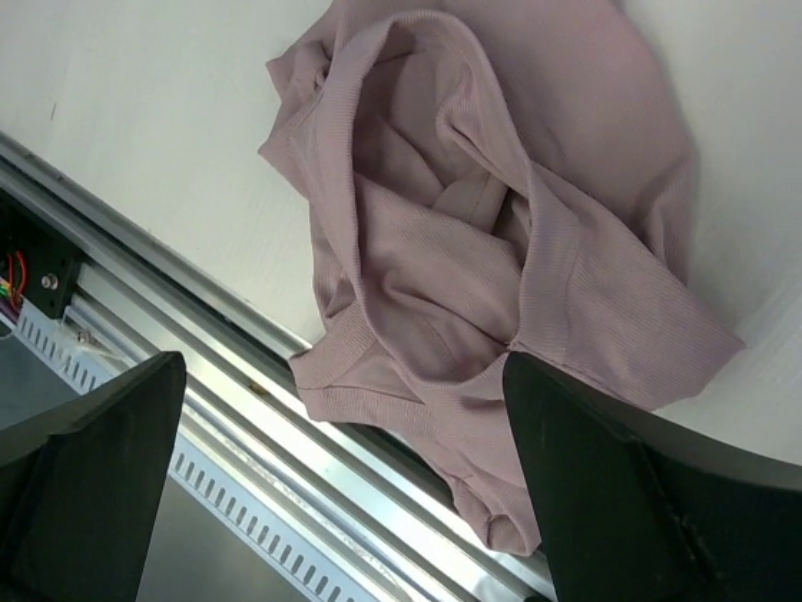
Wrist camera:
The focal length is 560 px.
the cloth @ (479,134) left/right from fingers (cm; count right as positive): 6.7
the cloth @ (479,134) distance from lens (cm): 27.9
